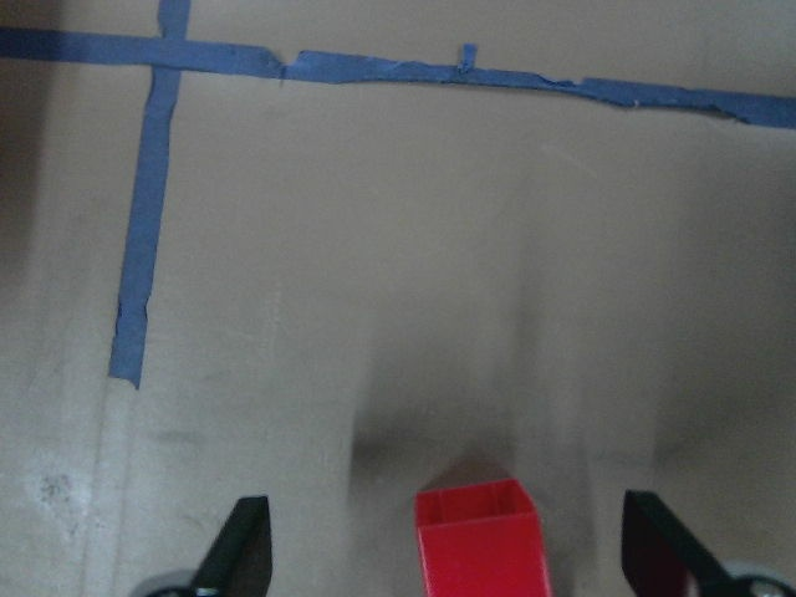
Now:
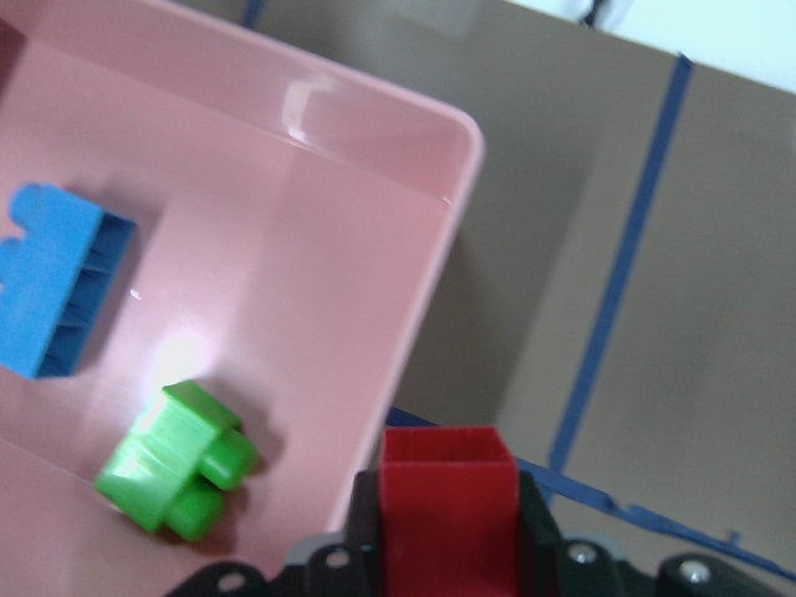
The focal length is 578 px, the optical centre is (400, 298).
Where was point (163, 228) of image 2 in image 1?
out of view
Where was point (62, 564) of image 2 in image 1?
out of view
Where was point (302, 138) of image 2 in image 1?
out of view
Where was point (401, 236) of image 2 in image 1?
out of view
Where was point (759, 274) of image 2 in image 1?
out of view
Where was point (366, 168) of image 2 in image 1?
out of view
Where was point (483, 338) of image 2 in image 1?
out of view
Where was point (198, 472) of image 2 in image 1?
out of view
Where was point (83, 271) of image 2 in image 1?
out of view
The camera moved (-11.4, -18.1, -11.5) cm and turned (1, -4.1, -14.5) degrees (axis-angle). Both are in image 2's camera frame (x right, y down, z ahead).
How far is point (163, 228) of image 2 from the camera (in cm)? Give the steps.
Same point in image 1: out of view, so can't triangulate
Depth by eye: about 33.2 cm
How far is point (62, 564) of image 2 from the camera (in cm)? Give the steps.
Same point in image 1: out of view, so can't triangulate
Depth by eye: about 25.5 cm
